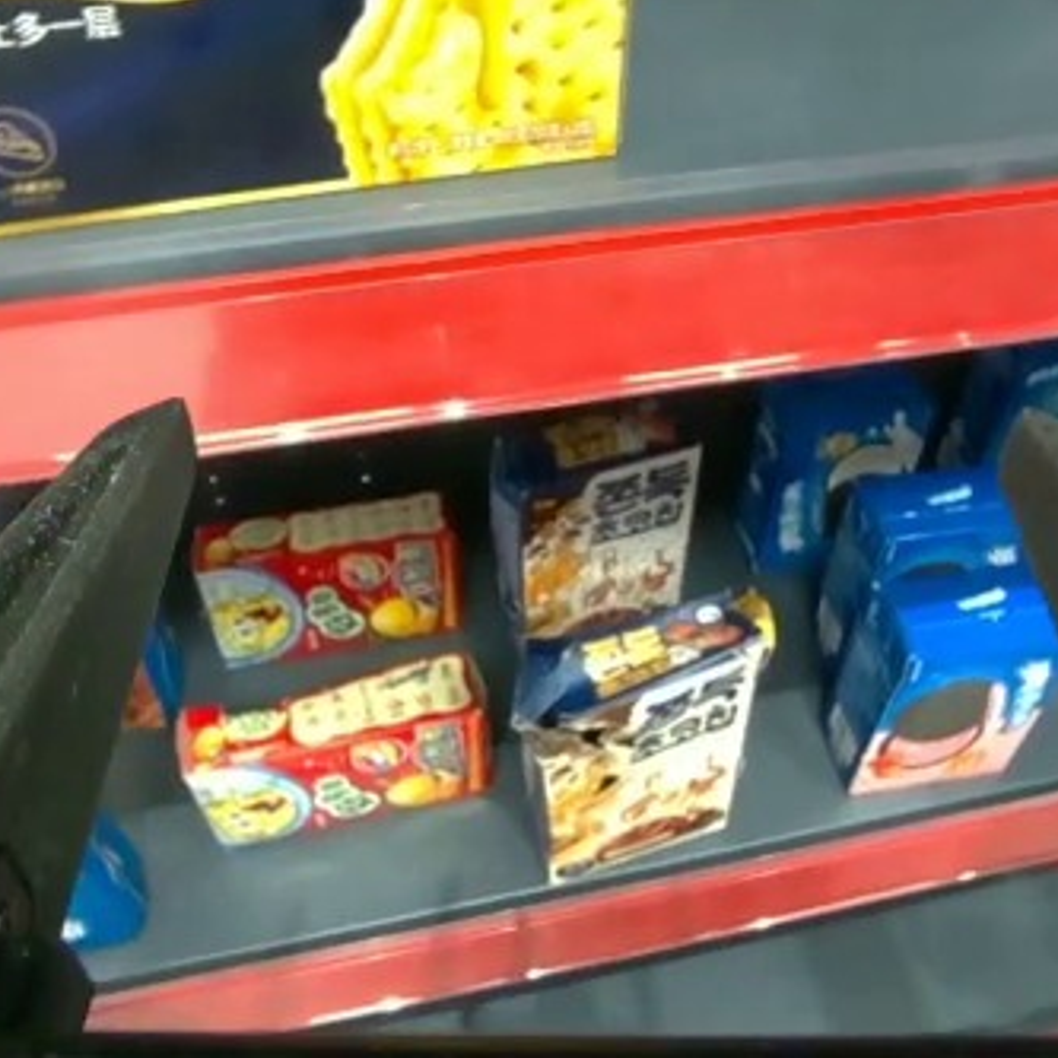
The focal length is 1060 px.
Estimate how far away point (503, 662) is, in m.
0.637
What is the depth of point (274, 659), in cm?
63.9
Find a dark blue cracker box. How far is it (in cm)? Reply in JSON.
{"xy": [954, 671], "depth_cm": 51.0}
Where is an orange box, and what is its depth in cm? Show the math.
Pixel: (363, 751)
Endpoints: (189, 782), (485, 720)
Apparent size = √((485 − 189)² + (782 − 720)²) = 302 px
Physical size ≈ 14.6 cm
Depth = focal length × physical size / apparent size = 1060 × 14.6 / 302 = 51.2 cm
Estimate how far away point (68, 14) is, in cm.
20.9
